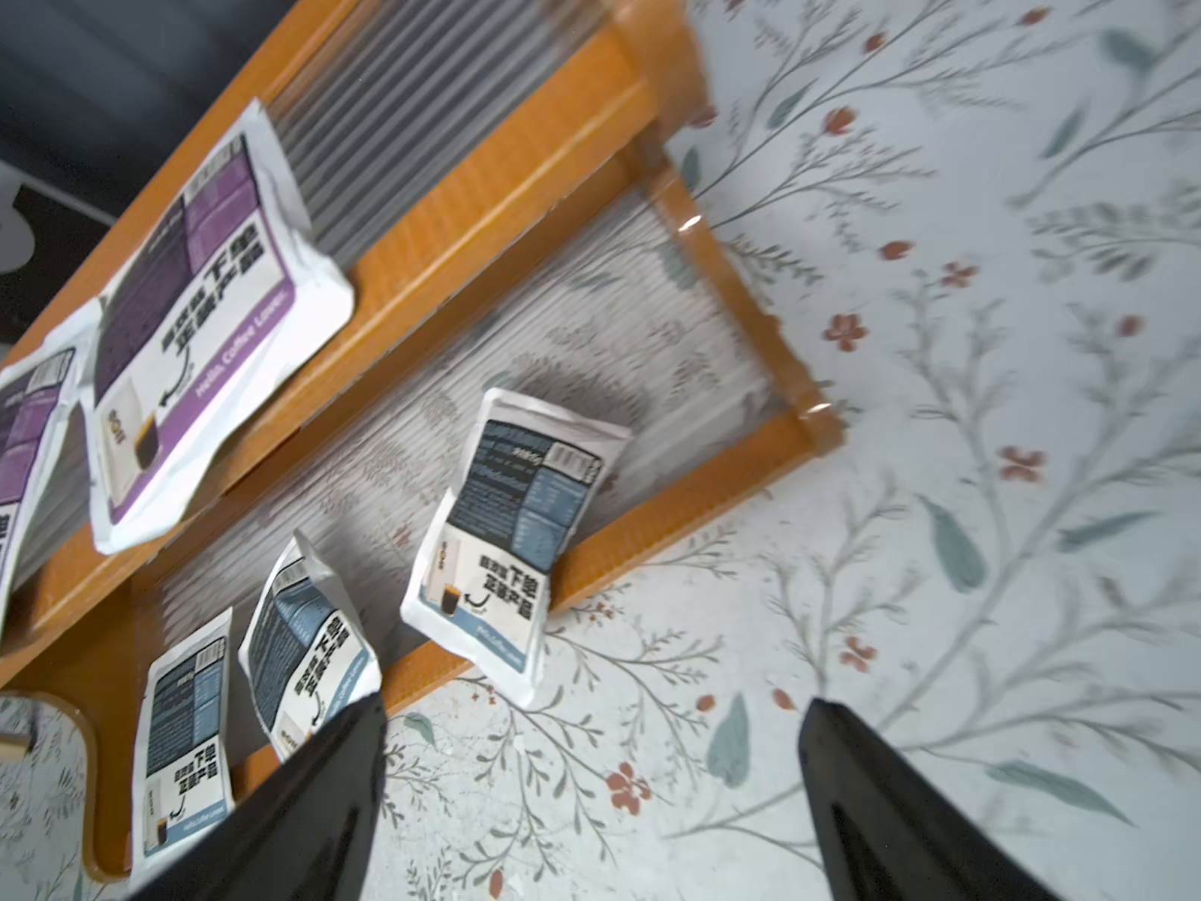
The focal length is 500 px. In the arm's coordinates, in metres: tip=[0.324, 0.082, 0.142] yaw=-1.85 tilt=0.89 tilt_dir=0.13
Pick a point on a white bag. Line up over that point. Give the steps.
White bag: at (539, 458)
Going straight down, the gripper lands at: (744, 676)
Gap right in the picture ≈ -0.083 m
Gap up in the picture ≈ 0.090 m
Picture right, in the arm's axes = (cos(yaw), sin(yaw)) = (cos(-1.85), sin(-1.85)) = (-0.276, -0.961)
Picture up, in the arm's axes = (-sin(yaw), cos(yaw)) = (0.961, -0.276)
Move = gap right * picture right + gap up * picture up = -0.083 * (-0.276, -0.961) + 0.090 * (0.961, -0.276) = (0.109, 0.055) m
New position = tip + move = (0.324, 0.082) + (0.109, 0.055) = (0.433, 0.137) m
Distance to move = sqrt(0.109^2 + 0.055^2) = 0.122 m
Lined up to begin with (within 0.02 m)? 0.122 >= 0.02, so no
